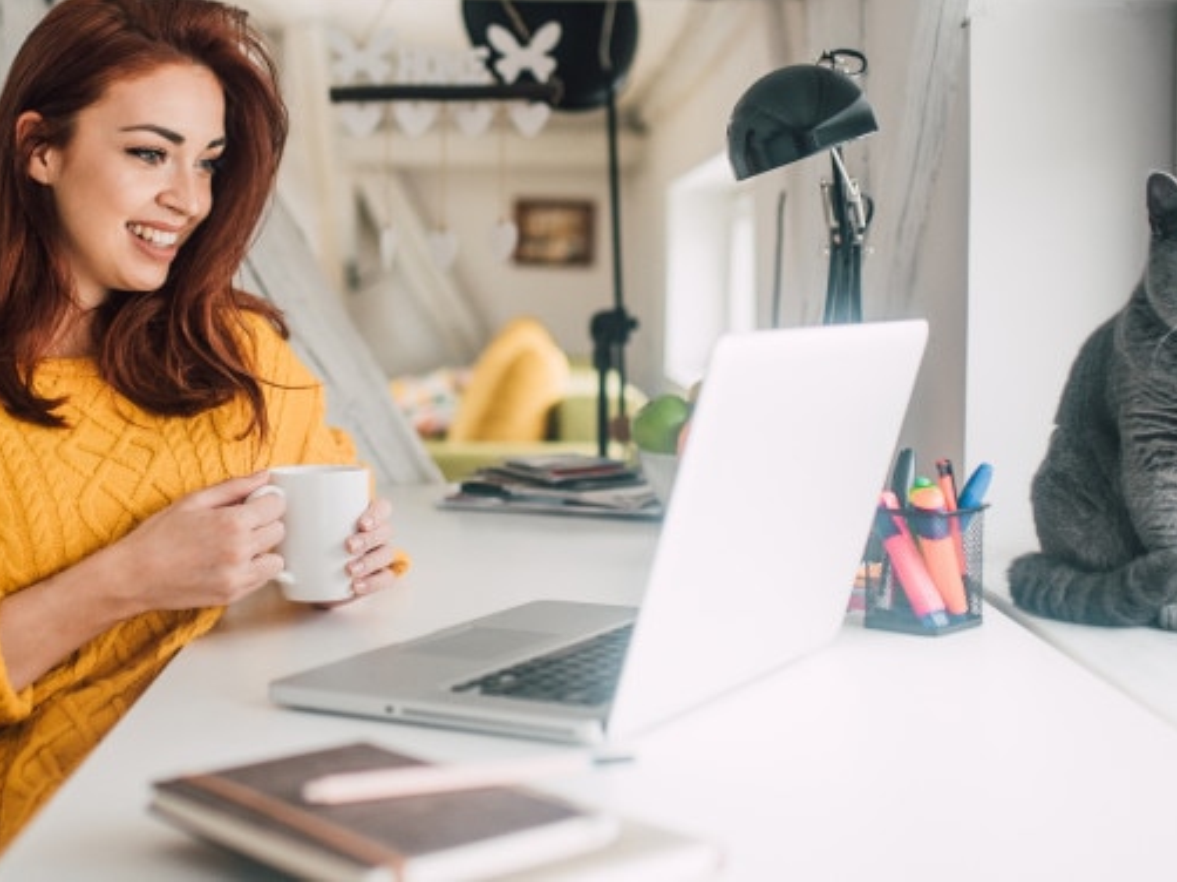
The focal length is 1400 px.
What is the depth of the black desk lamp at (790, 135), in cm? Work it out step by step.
Edges: (826, 50), (826, 325)
Real size across the line of sight ≈ 25.3 cm
Size in pixels = 325 - 50 = 275 px
Depth = focal length * real size / size in pixels = 1400 * 25.3 / 275 = 128.8 cm
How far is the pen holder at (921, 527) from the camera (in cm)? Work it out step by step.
Edges: (922, 509), (922, 635)
Real size across the line of sight ≈ 10.2 cm
Size in pixels = 635 - 509 = 126 px
Depth = focal length * real size / size in pixels = 1400 * 10.2 / 126 = 113.3 cm
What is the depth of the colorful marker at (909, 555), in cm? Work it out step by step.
Edges: (879, 499), (940, 628)
Real size across the line of sight ≈ 11.4 cm
Size in pixels = sqrt((940 - 879)^2 + (628 - 499)^2) = 143 px
Depth = focal length * real size / size in pixels = 1400 * 11.4 / 143 = 111.6 cm
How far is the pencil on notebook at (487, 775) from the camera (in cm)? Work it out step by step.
Edges: (301, 793), (633, 757)
Real size across the line of sight ≈ 15.0 cm
Size in pixels = sqrt((633 - 301)^2 + (793 - 757)^2) = 334 px
Depth = focal length * real size / size in pixels = 1400 * 15.0 / 334 = 62.9 cm
